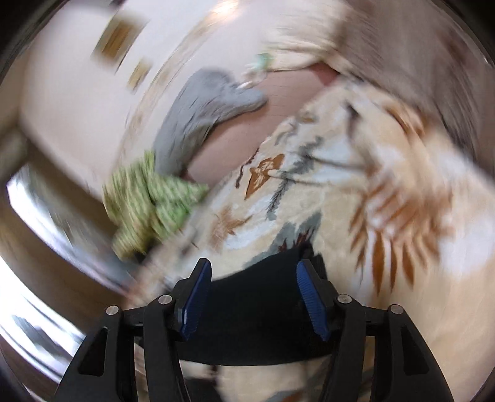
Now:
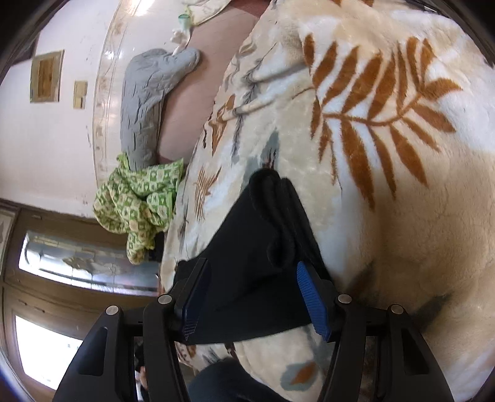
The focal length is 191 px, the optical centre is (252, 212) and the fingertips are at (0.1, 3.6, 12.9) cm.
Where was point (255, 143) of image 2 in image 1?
[297, 213]
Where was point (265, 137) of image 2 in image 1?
[308, 212]
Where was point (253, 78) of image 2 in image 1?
[311, 153]
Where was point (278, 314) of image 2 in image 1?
[283, 349]
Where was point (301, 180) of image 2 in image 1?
[330, 259]
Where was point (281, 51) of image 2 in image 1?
[345, 145]
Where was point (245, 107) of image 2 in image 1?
[296, 176]
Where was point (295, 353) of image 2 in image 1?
[287, 382]
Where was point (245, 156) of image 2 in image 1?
[283, 219]
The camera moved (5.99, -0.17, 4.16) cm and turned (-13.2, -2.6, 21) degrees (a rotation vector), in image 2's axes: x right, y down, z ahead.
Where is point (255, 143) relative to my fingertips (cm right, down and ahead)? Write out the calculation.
Match in image 1: (297, 213)
Lens distortion: small
With the camera's turn undone = (297, 213) rotated by (13.2, 2.6, -21) degrees = (297, 150)
Parallax in x = 297 - 255 = 42 px
Pixels from centre = 297 - 252 = 45 px
Depth = (focal length * move right - pixels from centre * move ahead) / parallax = (191 * 5.99 - 45 * 4.16) / 42 = (1144.09 - 187.2) / 42 = 956.89 / 42 = 22.8 cm
Right of the camera: about 0.4 cm
Down from the camera: about -8.7 cm
From the fingertips = (right, down, depth) - fingertips = (0.4, -8.7, 22.8) - (0.1, 3.6, 12.9) = (0.3, -12.3, 9.9) cm
Is that point where the fingertips would close? no
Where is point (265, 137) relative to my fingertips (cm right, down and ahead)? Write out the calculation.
Match in image 1: (308, 212)
Lens distortion: small
With the camera's turn undone = (308, 212) rotated by (13.2, 2.6, -21) degrees = (308, 145)
Parallax in x = 308 - 265 = 43 px
Pixels from centre = 308 - 252 = 56 px
Depth = (focal length * move right - pixels from centre * move ahead) / parallax = (191 * 5.99 - 56 * 4.16) / 43 = (1144.09 - 232.96) / 43 = 911.13 / 43 = 21.2 cm
Right of the camera: about 1.5 cm
Down from the camera: about -8.9 cm
From the fingertips = (right, down, depth) - fingertips = (1.5, -8.9, 21.2) - (0.1, 3.6, 12.9) = (1.4, -12.5, 8.3) cm
Is that point where the fingertips would close? no
